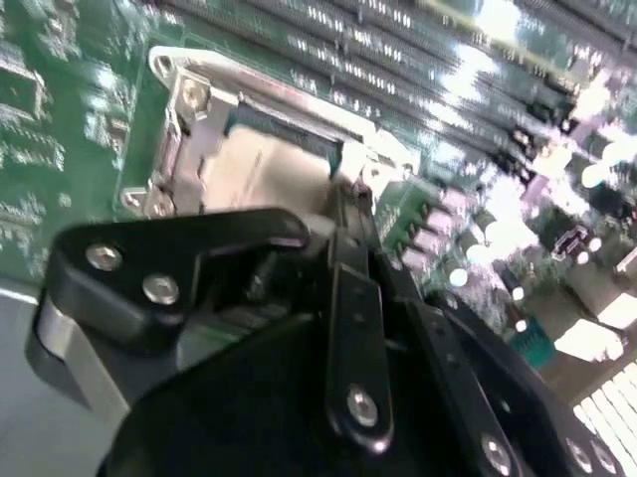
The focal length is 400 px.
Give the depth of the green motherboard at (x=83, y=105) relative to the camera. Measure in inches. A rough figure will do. 5 inches
